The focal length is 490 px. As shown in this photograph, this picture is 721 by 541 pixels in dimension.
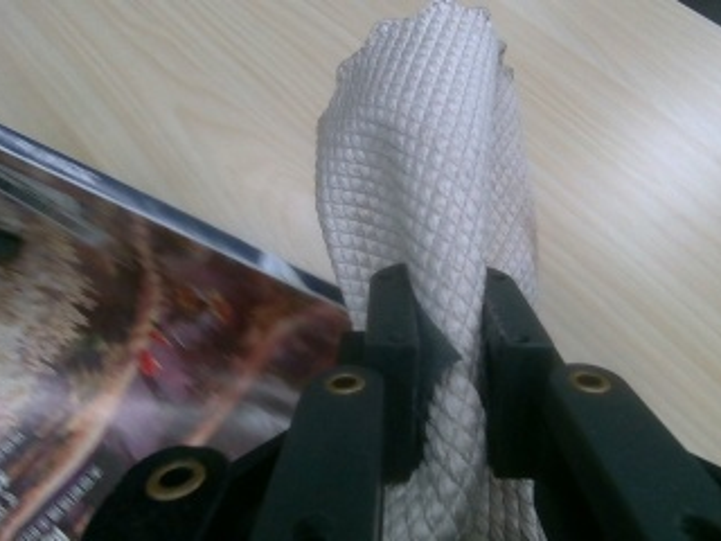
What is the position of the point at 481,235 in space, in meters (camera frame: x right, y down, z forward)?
(0.023, -0.007, 0.091)

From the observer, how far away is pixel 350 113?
0.108m

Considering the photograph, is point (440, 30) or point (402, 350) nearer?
point (402, 350)

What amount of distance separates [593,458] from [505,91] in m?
0.102

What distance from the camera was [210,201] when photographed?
0.852 feet

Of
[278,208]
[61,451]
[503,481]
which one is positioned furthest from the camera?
[278,208]

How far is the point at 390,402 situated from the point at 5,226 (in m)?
0.161

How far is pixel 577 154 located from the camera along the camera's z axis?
0.930ft

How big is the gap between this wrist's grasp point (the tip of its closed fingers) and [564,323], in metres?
0.147

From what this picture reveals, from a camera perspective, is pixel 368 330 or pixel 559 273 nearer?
pixel 368 330

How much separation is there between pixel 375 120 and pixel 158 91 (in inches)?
9.58

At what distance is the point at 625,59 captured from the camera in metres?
0.326

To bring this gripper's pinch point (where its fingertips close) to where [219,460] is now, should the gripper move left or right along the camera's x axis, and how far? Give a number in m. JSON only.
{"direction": "left", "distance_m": 0.033}

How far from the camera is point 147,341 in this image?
212 millimetres

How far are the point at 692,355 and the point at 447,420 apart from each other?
0.208 m

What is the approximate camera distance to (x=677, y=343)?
8.98 inches

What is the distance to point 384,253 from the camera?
10.0 cm

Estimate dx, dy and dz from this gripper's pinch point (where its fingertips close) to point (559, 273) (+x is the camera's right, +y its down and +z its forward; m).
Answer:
(0.086, -0.005, 0.133)

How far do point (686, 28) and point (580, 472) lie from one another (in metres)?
0.414

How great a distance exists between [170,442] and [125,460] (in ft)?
0.056

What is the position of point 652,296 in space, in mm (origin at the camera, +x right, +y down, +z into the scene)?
(149, 13, 240)

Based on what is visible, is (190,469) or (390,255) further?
(390,255)

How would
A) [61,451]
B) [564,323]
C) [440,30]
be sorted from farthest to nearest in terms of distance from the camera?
[564,323] > [61,451] > [440,30]

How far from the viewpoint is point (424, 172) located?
3.63 inches

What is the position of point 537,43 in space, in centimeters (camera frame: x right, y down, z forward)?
(12.2, -15.7, 33.0)

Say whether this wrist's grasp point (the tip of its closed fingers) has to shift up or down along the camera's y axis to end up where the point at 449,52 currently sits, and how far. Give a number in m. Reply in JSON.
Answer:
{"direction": "up", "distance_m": 0.053}

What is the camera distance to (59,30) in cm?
32.0
